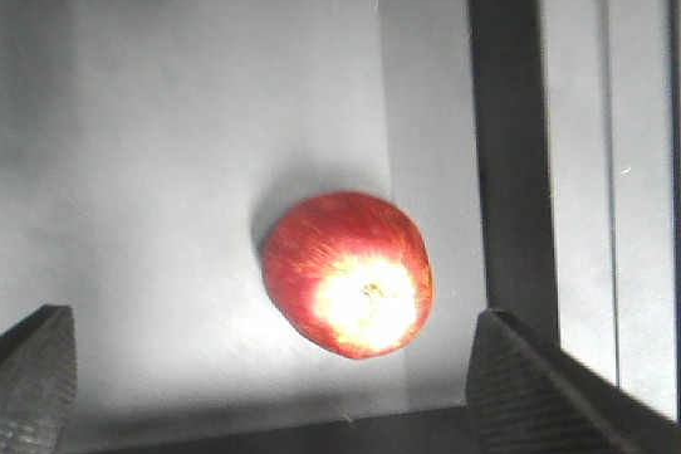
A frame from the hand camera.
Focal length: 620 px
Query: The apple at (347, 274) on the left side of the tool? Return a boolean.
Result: False
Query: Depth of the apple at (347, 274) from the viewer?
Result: 0.239 meters
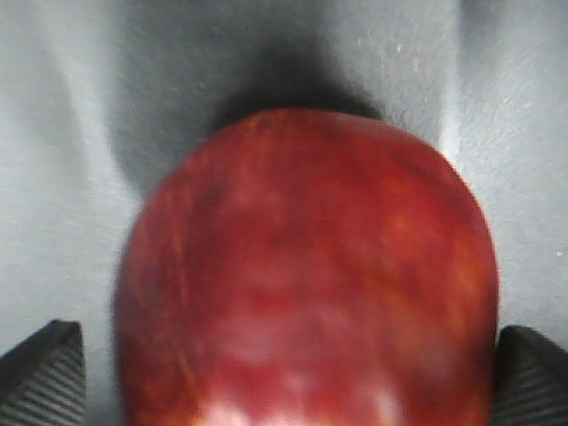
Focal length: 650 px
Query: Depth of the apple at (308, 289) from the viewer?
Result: 0.096 meters
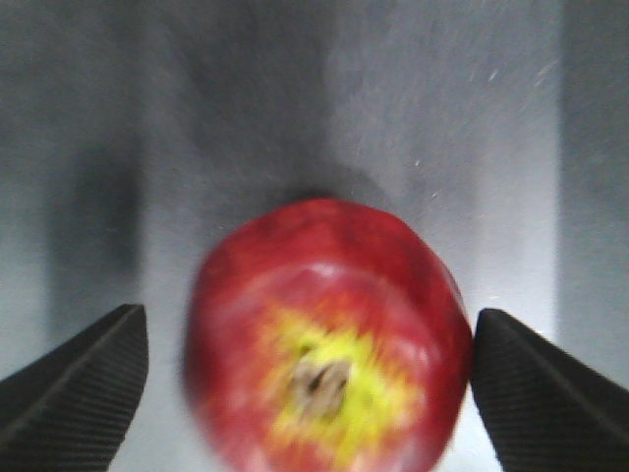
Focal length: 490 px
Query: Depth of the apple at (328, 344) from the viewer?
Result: 0.102 meters
